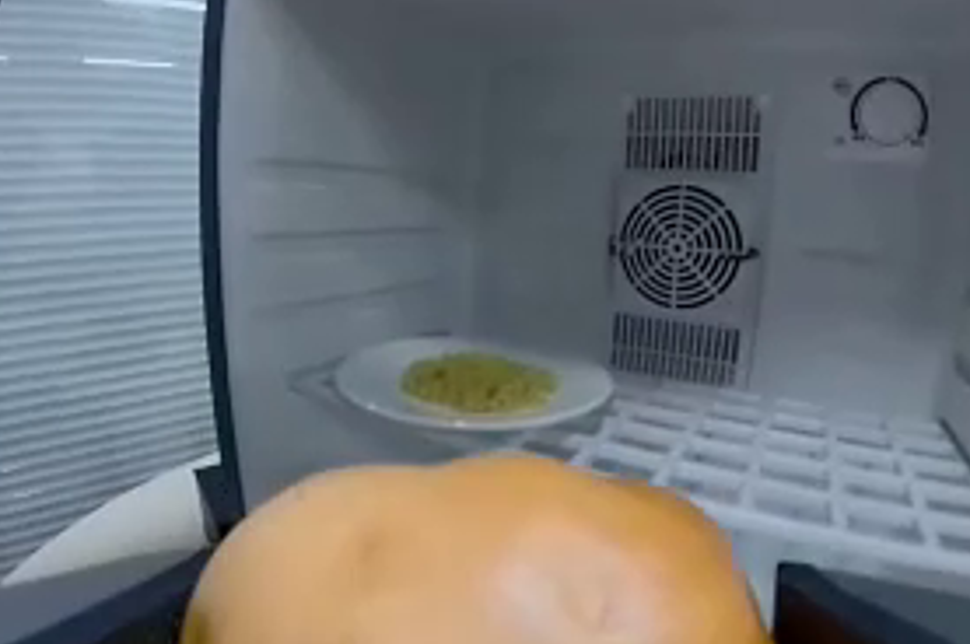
Edge to edge, the fan grille seen at (684,246) spans 81 millimetres.
The range from the camera to the fan grille seen at (684,246) is 326 millimetres.
From where the picture was taken, the plate seen at (372,372) is about 296 millimetres away.
